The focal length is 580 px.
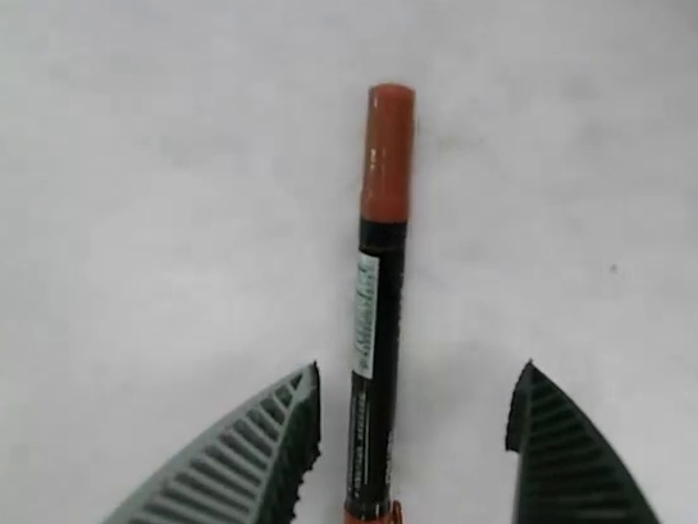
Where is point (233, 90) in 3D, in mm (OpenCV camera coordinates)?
(-27, -41, 139)

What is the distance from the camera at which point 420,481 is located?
0.551ft

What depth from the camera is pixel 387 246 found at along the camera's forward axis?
0.137m

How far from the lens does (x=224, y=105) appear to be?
14.0 cm

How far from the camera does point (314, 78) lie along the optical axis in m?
0.137

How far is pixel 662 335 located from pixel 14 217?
0.566 feet

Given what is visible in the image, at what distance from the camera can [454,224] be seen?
145 millimetres

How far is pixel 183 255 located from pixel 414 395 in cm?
7.3

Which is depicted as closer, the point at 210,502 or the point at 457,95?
the point at 210,502

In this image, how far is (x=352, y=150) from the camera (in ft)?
0.463

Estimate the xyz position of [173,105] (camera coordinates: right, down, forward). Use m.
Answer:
(-0.042, -0.038, 0.142)

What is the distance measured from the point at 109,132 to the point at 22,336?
6.6 centimetres

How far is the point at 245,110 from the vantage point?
0.140m

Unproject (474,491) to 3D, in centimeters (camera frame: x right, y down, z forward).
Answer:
(3.7, 6.7, 16.8)

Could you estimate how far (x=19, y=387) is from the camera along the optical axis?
0.562 ft

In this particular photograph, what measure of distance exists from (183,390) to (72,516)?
6.3 cm

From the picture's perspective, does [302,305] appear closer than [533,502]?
No

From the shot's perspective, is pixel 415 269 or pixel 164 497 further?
pixel 415 269

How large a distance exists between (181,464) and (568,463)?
6.5cm

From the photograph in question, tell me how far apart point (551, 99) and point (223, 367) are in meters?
0.110

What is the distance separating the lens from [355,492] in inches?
5.96
